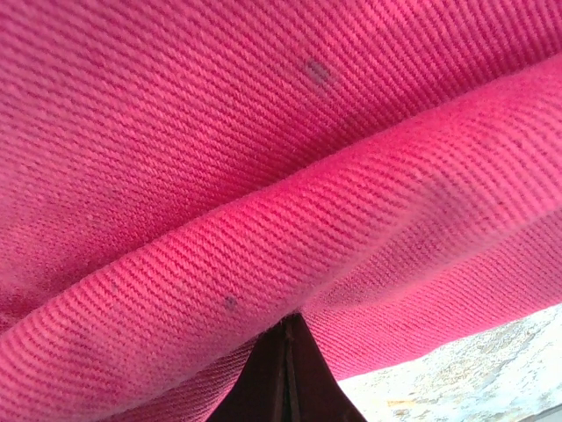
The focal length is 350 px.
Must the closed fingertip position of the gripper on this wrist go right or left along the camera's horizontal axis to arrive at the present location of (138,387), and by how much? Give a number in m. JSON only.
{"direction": "left", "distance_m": 0.032}

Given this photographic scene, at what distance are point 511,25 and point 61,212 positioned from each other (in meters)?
0.107

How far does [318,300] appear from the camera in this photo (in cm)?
9.1

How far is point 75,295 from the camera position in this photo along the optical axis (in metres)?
0.073

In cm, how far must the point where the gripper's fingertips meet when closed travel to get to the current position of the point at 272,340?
2.1

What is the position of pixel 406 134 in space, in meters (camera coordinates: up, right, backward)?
(0.017, 0.027, -0.074)

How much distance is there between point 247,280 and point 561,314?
151 mm

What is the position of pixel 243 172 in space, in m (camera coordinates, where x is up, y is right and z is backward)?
(0.010, -0.008, -0.080)

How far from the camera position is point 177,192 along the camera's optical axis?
80 millimetres

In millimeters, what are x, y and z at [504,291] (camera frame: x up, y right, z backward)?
(-23, 67, -102)

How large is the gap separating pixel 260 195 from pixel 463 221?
0.044 m

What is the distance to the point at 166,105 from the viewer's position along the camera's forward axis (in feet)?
0.227

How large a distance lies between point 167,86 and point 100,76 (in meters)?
0.012

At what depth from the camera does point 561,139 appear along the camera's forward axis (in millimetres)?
68

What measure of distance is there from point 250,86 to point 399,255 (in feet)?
0.168

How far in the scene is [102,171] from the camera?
7.4 centimetres

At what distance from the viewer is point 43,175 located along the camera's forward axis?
0.071 metres

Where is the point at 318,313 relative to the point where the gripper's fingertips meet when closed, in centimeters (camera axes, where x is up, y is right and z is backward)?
(0.5, 0.9, -0.1)

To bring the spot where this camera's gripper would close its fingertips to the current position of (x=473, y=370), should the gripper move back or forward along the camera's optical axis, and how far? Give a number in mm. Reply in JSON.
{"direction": "forward", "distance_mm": 64}

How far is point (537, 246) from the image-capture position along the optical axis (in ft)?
0.314

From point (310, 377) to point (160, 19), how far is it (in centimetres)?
7.0

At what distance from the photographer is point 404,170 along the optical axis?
0.229 ft
